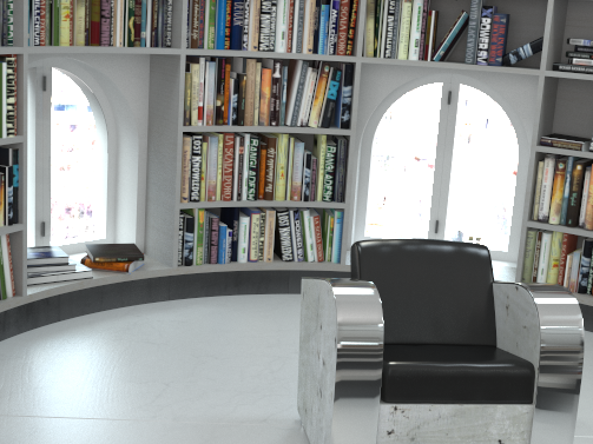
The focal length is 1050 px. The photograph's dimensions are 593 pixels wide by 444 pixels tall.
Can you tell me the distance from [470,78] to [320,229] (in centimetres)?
120

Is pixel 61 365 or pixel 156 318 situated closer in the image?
pixel 61 365

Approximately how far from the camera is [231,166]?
213 inches

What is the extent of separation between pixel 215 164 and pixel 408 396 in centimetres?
235

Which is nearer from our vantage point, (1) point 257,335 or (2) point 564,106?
(1) point 257,335

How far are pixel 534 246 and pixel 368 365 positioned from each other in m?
2.45

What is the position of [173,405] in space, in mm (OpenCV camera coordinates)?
(-473, 709, 4000)

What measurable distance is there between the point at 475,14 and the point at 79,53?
78.6 inches

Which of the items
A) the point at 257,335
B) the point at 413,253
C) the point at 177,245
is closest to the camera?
the point at 413,253

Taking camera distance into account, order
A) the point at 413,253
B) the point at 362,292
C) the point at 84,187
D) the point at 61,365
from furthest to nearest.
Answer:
the point at 84,187, the point at 61,365, the point at 413,253, the point at 362,292

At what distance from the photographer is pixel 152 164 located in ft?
17.9

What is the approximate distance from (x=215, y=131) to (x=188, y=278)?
0.77 m

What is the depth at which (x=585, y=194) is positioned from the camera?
5.29 meters

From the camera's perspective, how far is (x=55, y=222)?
25.4m

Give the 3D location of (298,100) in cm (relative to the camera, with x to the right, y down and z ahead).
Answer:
(1, -63, 546)

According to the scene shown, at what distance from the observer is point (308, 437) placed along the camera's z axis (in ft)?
12.1

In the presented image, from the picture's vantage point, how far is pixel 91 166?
25952 millimetres

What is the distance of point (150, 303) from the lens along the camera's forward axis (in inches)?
209

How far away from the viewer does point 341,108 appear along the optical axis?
18.1 ft

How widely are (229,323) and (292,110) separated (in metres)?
1.19

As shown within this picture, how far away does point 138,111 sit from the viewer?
17.8 feet

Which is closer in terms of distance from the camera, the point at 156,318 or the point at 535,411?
the point at 535,411

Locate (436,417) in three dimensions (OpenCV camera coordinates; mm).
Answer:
(451, 629, 3348)
